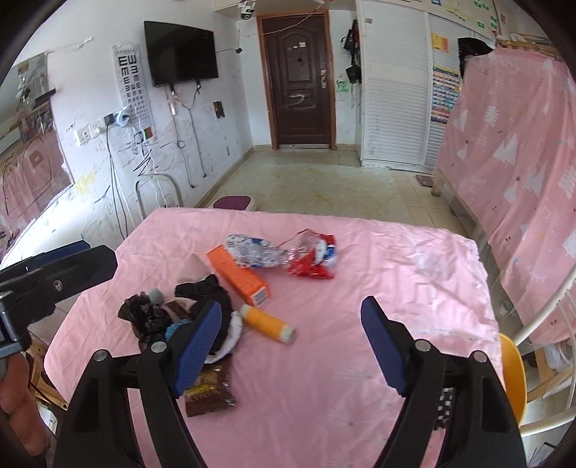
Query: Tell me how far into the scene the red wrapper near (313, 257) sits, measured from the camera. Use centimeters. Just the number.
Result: 23.7
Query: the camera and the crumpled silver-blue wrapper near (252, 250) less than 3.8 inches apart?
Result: no
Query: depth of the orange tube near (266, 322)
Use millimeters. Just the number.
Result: 190
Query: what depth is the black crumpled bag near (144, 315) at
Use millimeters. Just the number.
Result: 169
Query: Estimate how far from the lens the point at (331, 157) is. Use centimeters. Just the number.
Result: 252.3
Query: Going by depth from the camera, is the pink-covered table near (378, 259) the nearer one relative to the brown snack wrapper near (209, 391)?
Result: no
